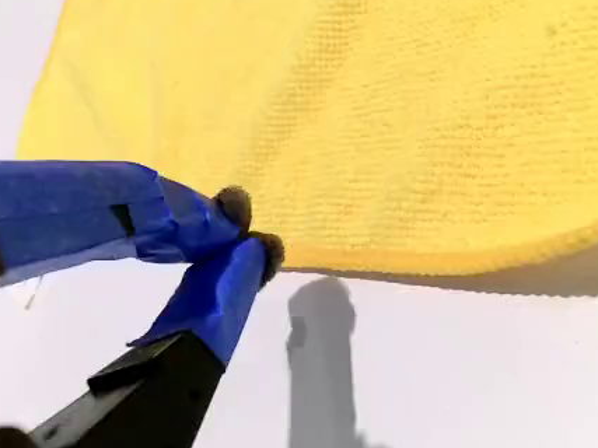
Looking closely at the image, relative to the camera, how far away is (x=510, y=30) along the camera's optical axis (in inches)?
5.34

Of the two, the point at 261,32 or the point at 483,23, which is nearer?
the point at 483,23

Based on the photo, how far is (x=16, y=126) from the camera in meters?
0.374

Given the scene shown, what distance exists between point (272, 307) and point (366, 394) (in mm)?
38

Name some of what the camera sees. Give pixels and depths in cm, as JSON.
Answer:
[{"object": "towel", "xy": [418, 28], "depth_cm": 15.4}]

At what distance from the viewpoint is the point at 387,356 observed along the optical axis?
0.141 meters

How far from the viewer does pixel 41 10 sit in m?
0.403

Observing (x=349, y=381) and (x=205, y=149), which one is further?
(x=205, y=149)

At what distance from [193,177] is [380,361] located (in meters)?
0.097

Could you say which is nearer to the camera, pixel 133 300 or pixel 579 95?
pixel 579 95

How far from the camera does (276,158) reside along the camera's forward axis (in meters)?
0.180

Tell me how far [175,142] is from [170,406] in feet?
0.483

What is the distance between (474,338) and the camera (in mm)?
128

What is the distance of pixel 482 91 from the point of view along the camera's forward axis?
13.5 centimetres

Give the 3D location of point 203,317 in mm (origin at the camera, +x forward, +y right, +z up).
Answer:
(106, -16, -15)

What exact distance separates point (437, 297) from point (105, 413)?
77mm

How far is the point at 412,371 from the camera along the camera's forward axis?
0.136 metres

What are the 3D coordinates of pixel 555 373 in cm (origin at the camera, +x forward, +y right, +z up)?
(11.6, 4.6, -2.7)
